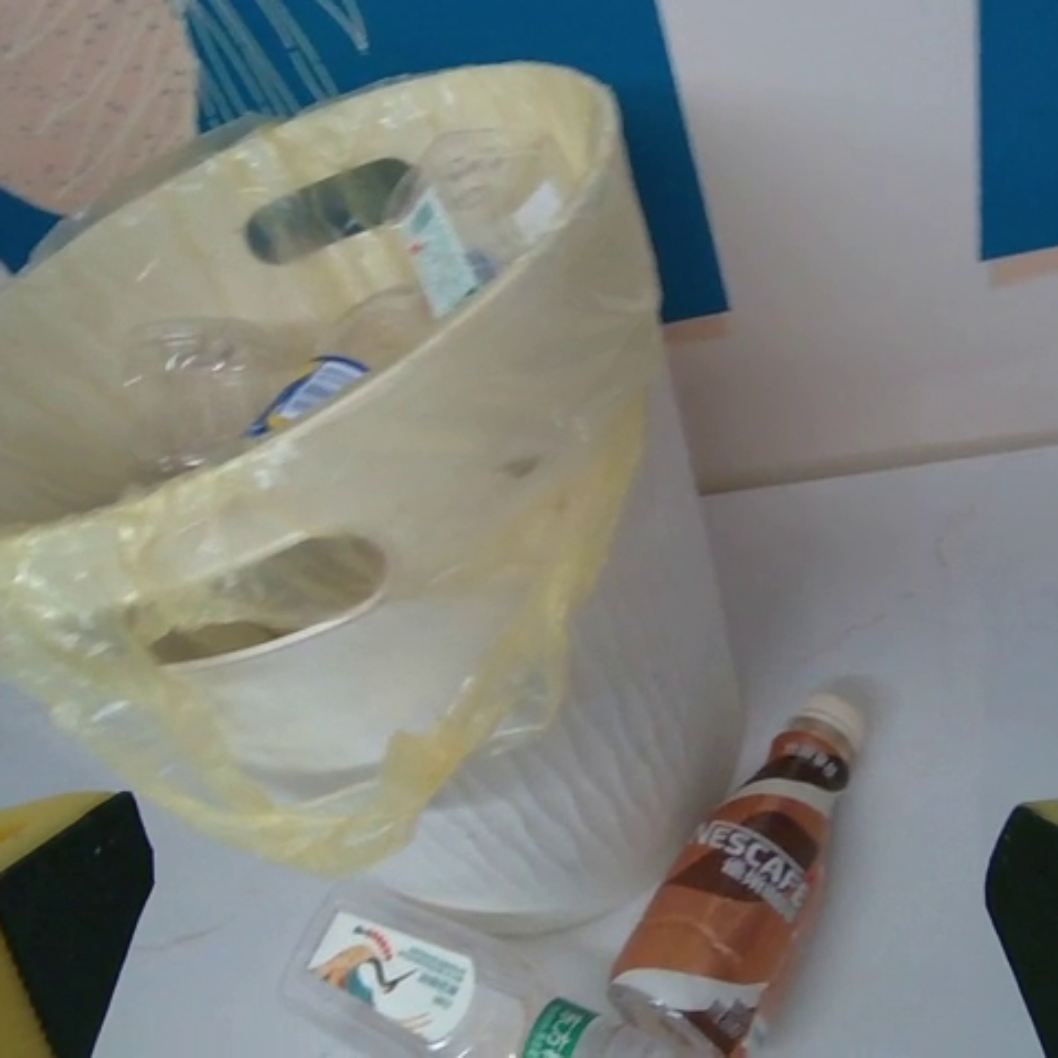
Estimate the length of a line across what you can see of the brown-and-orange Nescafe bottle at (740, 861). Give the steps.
Actual size: about 5.2 cm
Opposite edges: (693, 838), (815, 899)
Size in pixels = sqrt((815 - 693)^2 + (899 - 838)^2) = 136 px
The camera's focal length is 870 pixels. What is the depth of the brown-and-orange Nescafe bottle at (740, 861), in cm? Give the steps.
Distance from the camera = focal length * actual size / size in pixels = 870 * 5.2 / 136 = 33.3 cm
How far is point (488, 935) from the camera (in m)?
0.37
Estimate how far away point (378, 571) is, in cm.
21.7
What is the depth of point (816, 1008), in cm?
33.9
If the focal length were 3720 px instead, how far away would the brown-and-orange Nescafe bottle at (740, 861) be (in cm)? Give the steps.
Distance from the camera = focal length * actual size / size in pixels = 3720 * 5.2 / 136 = 142.2 cm
